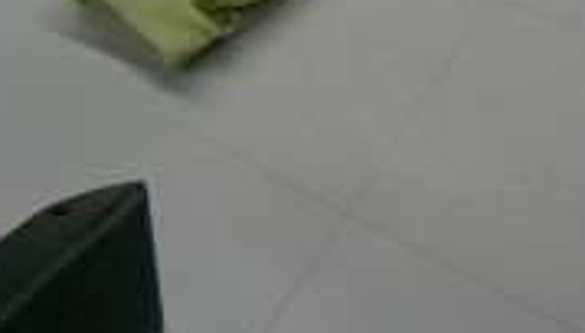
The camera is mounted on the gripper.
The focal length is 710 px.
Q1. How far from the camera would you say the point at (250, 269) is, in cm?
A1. 21.8

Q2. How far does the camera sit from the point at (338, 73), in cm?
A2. 24.3

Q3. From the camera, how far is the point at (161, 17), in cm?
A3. 24.8

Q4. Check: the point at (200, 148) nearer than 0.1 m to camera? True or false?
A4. False

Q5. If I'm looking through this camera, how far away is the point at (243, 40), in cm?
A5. 26.2

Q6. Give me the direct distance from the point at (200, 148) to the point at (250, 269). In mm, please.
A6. 49

